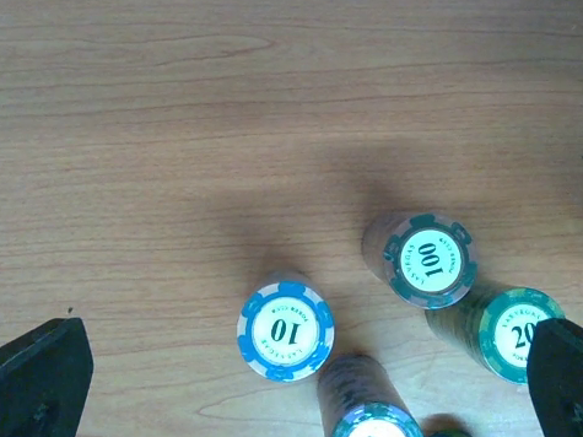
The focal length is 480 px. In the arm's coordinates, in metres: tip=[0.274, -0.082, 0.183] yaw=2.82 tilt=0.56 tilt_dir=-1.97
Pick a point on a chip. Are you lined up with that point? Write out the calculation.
Chip: at (284, 325)
Going straight down, the gripper lands at: (297, 290)
Gap right in the picture ≈ -0.006 m
Gap up in the picture ≈ -0.015 m
Picture right, in the arm's axes = (cos(yaw), sin(yaw)) = (cos(2.82), sin(2.82)) = (-0.949, 0.316)
Picture up, in the arm's axes = (-sin(yaw), cos(yaw)) = (-0.316, -0.949)
Move = gap right * picture right + gap up * picture up = -0.006 * (-0.949, 0.316) + (-0.015) * (-0.316, -0.949) = (0.010, 0.012) m
Target = tip + move = (0.274, -0.082) + (0.010, 0.012) = (0.284, -0.070) m
Length of the move = sqrt(0.010^2 + 0.012^2) = 0.016 m
Lined up (within 0.02 m)? 0.016 < 0.02, so yes
